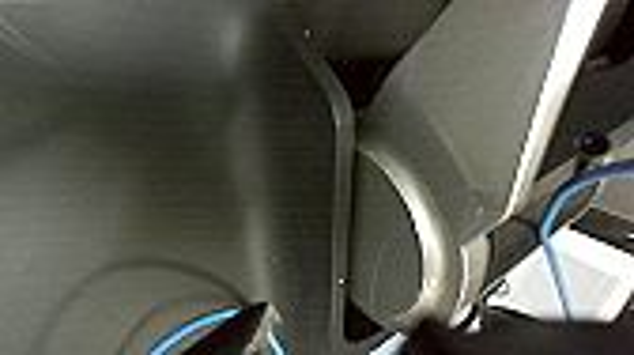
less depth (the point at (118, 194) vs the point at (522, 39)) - the point at (522, 39)
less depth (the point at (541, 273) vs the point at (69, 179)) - the point at (69, 179)
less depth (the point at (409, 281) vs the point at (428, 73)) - the point at (428, 73)
